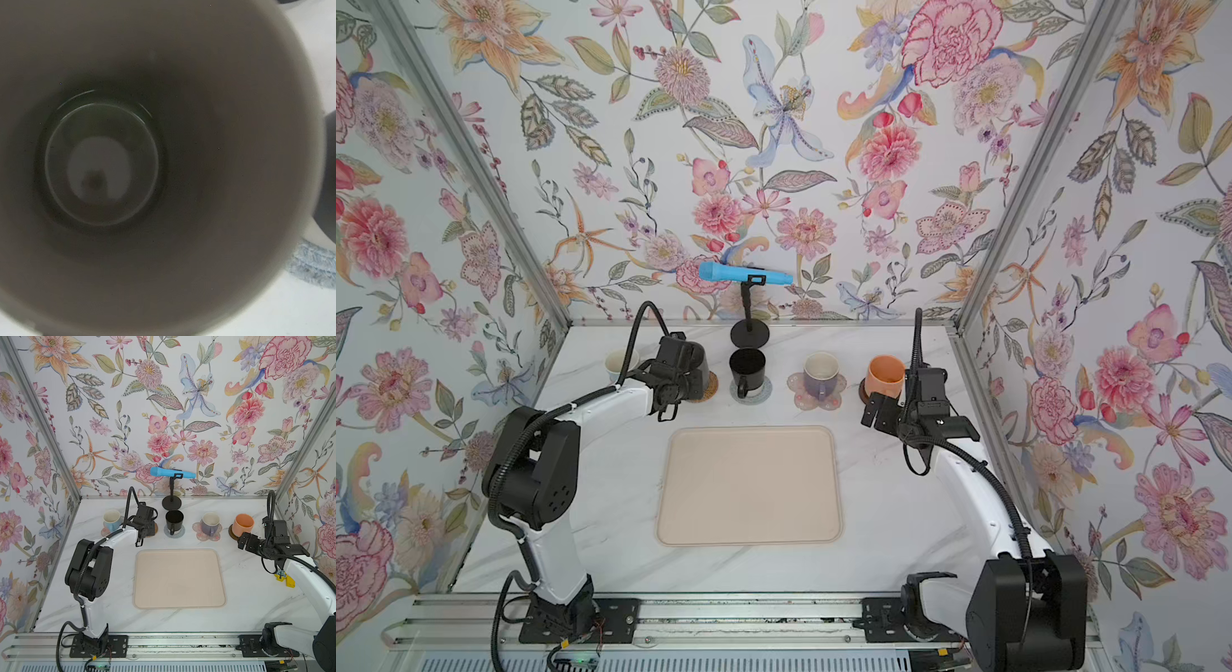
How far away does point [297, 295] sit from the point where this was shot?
It's about 20.2 cm away.
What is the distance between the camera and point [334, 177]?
Its depth is about 14.7 cm.
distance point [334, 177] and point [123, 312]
It comes to 11.8 cm.
